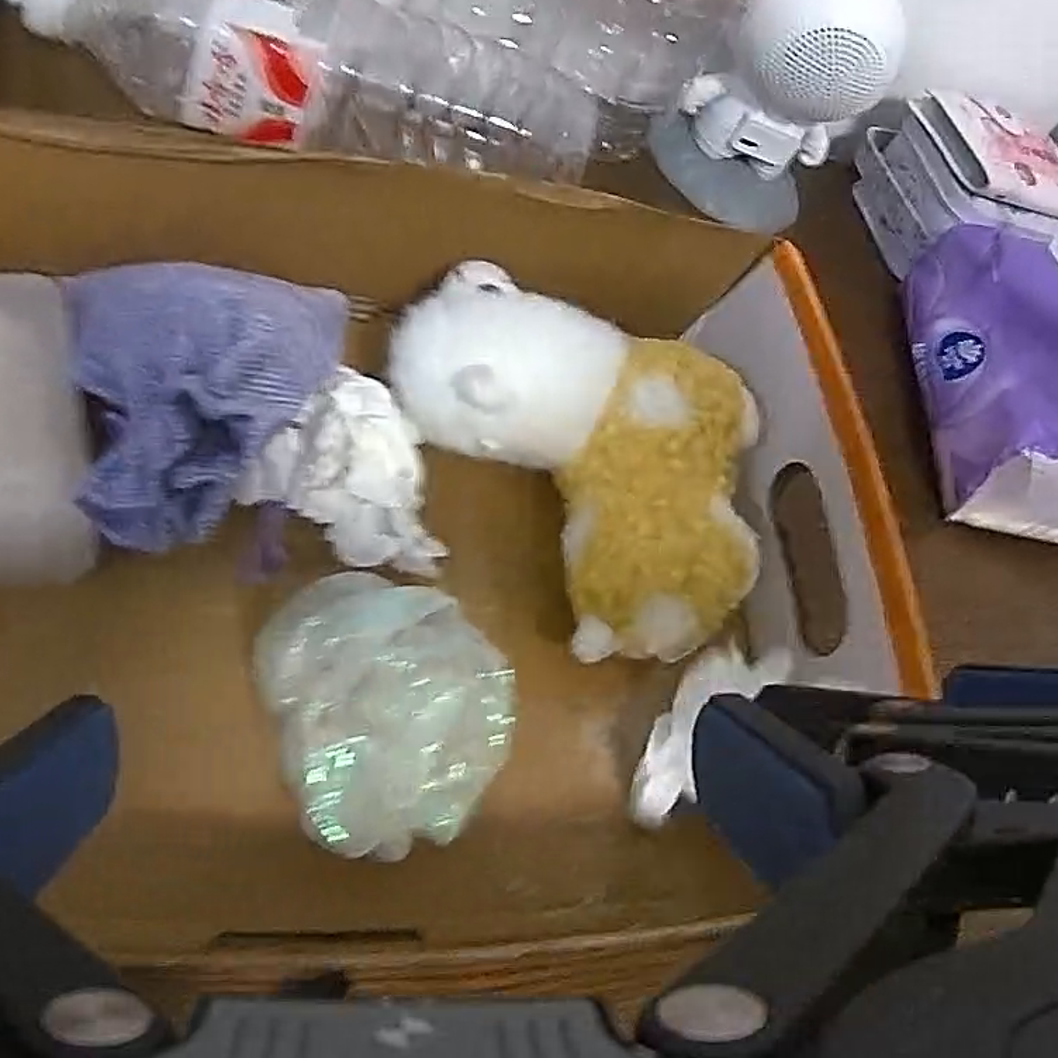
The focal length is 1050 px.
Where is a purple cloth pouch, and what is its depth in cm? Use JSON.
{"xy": [190, 411], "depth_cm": 24.2}
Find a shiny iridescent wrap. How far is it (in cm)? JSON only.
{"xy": [387, 706], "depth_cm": 23.9}
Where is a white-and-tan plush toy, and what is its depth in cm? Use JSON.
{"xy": [640, 481], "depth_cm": 30.2}
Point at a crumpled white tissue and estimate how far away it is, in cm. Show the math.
Location: (366, 467)
Edge pixels: (328, 545), (403, 417)
Span in the image = sqrt((403 - 328)**2 + (545 - 417)**2) = 148 px
True span ~ 4.3 cm
Depth = focal length * true span / span in the image = 1050 * 4.3 / 148 = 30.5 cm
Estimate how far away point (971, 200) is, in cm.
43.2
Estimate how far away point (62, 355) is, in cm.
27.6
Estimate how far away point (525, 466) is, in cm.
32.9
